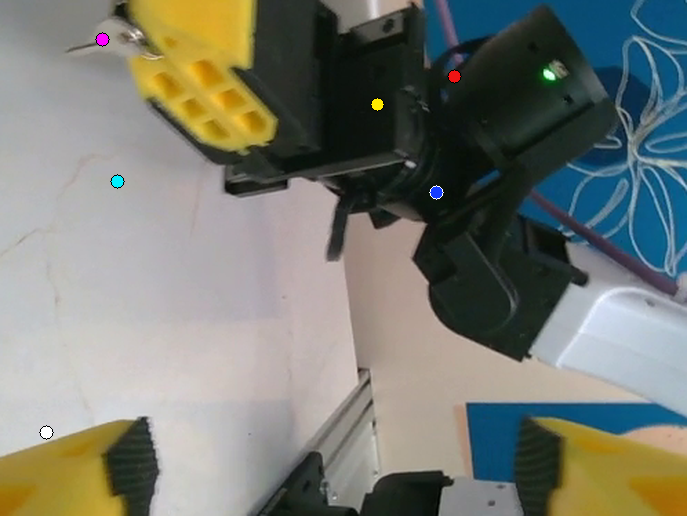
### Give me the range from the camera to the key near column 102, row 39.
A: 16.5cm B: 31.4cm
A

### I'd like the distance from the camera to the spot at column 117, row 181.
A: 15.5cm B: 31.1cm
B

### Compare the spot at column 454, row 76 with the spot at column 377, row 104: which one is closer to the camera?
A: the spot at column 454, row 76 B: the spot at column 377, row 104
B

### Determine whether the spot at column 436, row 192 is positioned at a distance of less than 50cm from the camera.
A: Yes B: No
A

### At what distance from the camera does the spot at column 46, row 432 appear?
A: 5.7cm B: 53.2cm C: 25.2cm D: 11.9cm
C

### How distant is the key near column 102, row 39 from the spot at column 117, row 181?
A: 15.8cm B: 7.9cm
A

